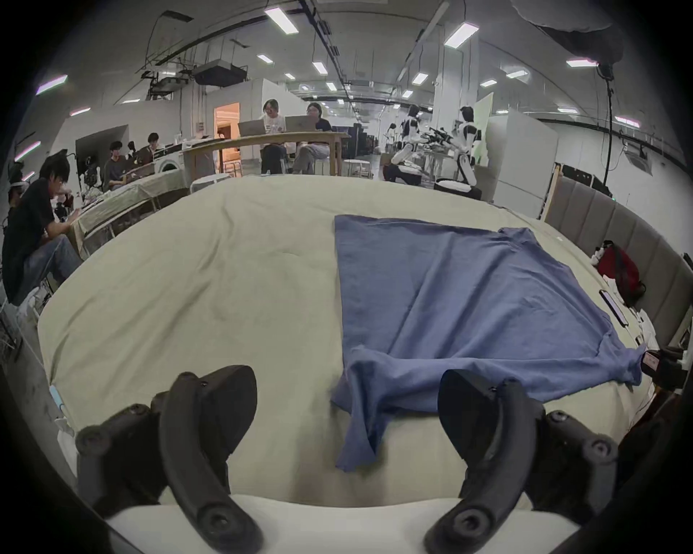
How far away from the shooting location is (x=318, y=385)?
0.154 meters

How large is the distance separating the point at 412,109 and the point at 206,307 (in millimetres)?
4034

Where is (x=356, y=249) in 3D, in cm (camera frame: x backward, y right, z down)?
(-33.5, 1.6, -4.6)

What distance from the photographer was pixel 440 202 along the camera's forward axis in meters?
0.695

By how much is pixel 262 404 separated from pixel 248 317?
0.323ft

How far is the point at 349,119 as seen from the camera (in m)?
6.186

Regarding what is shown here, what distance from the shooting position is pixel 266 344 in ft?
0.594

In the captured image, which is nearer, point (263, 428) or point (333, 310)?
point (263, 428)

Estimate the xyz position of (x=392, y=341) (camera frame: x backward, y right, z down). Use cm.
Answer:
(-19.5, 4.5, 6.4)

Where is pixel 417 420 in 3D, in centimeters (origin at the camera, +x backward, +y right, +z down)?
(-13.3, 5.6, 11.4)

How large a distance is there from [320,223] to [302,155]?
7.098 feet

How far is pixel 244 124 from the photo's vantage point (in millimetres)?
1579

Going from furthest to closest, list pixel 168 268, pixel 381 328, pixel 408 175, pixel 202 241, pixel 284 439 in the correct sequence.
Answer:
pixel 408 175, pixel 202 241, pixel 168 268, pixel 381 328, pixel 284 439

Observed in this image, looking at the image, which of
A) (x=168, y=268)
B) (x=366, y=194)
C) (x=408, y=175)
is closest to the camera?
(x=168, y=268)

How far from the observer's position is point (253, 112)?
4.534 metres

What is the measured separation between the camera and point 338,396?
147 mm

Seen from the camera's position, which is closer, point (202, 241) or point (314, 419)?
point (314, 419)

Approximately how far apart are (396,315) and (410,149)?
3779mm

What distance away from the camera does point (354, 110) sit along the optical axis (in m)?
5.965

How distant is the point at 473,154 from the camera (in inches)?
89.26

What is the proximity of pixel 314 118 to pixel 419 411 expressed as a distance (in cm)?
225.4

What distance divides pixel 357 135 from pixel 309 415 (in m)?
8.395
